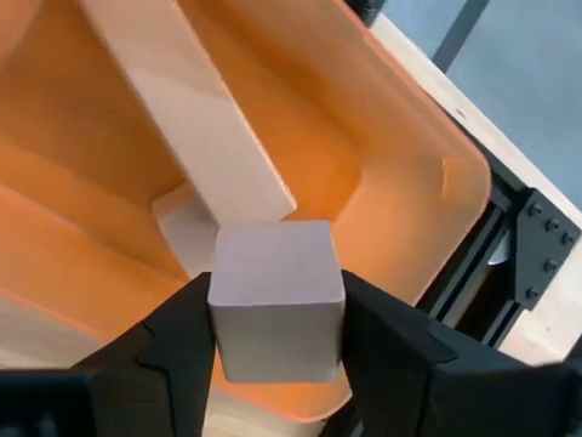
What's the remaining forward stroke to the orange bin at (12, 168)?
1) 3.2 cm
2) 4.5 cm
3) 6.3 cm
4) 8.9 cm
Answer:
3)
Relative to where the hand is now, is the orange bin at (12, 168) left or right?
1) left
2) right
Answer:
1)
